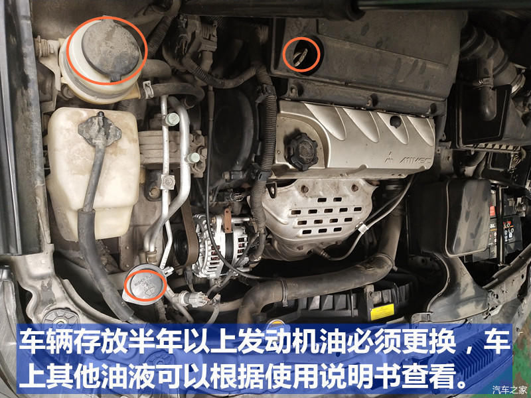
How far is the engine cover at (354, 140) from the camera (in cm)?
80.3
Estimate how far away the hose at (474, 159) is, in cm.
116.9
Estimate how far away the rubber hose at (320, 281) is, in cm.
94.9
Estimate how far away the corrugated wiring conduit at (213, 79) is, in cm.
71.6
